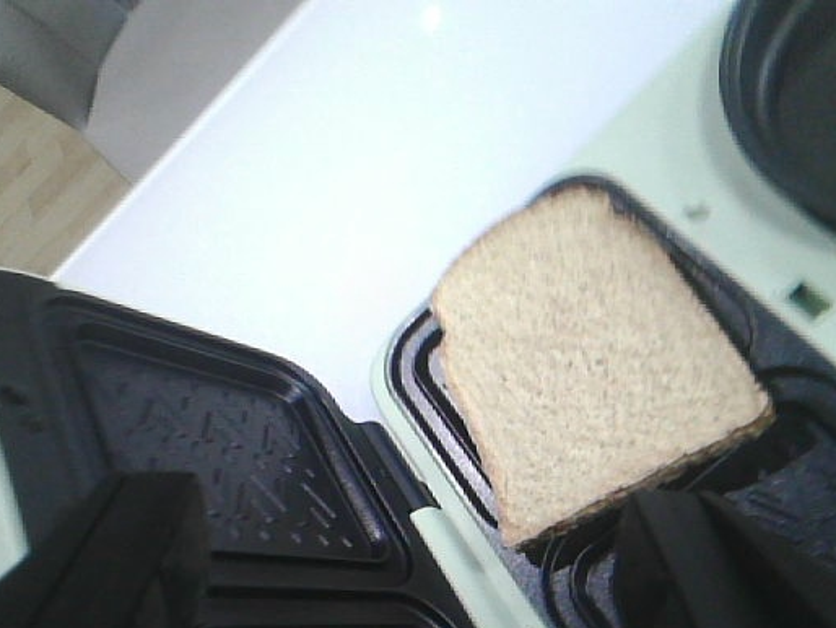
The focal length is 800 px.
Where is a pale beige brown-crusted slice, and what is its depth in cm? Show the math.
Location: (596, 381)
Opposite edges: (461, 410), (694, 294)
Apparent span = √((694 - 461)² + (410 - 294)²) = 260 px
Actual span ≈ 10.1 cm
Depth = focal length · actual span / apparent span = 800 · 10.1 / 260 = 31.1 cm
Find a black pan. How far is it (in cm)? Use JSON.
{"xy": [823, 77], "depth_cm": 31.6}
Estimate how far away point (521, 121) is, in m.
0.463
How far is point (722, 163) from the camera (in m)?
0.323
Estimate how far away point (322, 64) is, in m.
0.578
